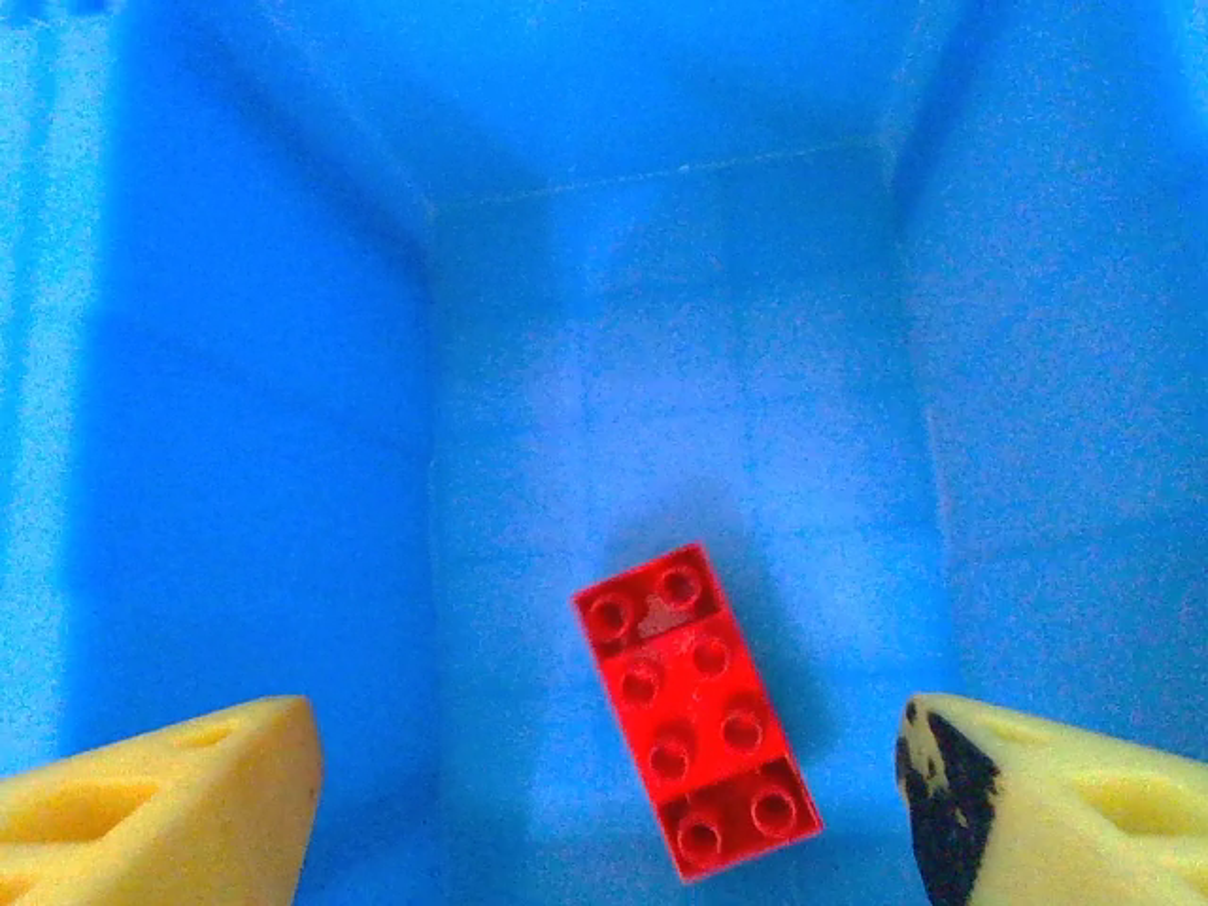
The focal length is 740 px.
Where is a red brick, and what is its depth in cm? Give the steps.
Position in the image: (699, 725)
Opposite edges: (637, 567), (754, 858)
Apparent size = √((754 - 637)² + (858 - 567)²) = 314 px
Real size ≈ 6.3 cm
Depth = focal length × real size / apparent size = 740 × 6.3 / 314 = 14.8 cm
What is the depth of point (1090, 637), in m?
0.11
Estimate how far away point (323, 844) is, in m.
0.13
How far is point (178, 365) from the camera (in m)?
0.11
